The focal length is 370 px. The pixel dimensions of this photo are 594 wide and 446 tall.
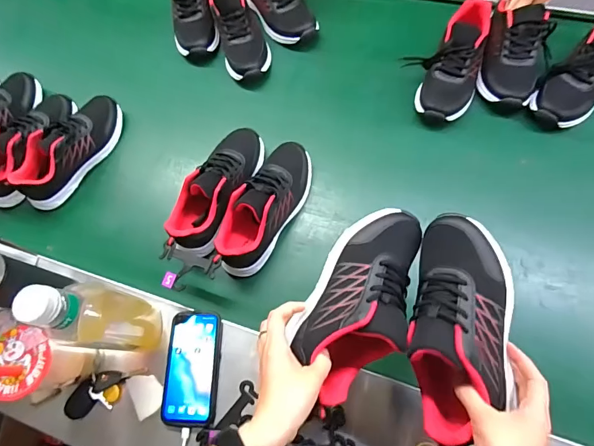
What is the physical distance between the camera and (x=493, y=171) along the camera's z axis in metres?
0.673

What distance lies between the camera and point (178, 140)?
2.462 ft

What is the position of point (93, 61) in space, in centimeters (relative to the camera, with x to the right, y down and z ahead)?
(-44.9, -35.6, 80.9)

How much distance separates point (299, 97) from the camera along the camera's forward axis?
778mm

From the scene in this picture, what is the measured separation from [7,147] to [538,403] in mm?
888

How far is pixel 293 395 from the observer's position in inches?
14.48

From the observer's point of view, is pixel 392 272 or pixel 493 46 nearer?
pixel 392 272

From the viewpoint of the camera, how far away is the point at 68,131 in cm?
68.6

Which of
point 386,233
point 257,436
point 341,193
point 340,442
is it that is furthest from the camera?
point 341,193

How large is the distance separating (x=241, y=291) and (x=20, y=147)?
497mm

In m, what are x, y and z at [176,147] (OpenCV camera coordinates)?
(-0.243, -0.152, 0.747)

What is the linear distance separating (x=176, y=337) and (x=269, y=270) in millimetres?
189

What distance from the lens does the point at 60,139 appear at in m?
0.669

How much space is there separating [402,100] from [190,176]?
1.413 ft

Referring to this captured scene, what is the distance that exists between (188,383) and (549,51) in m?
0.864

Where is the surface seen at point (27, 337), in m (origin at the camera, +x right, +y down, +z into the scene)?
(-0.352, 0.149, 0.480)

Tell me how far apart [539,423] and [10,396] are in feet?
1.945

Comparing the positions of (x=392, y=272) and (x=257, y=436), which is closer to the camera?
(x=257, y=436)

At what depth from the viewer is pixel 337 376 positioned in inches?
17.02

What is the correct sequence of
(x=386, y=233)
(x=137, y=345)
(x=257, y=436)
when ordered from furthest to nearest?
(x=137, y=345) > (x=386, y=233) > (x=257, y=436)

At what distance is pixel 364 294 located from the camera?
42.4 cm

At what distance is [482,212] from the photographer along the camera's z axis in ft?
2.166

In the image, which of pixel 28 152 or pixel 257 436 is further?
pixel 28 152
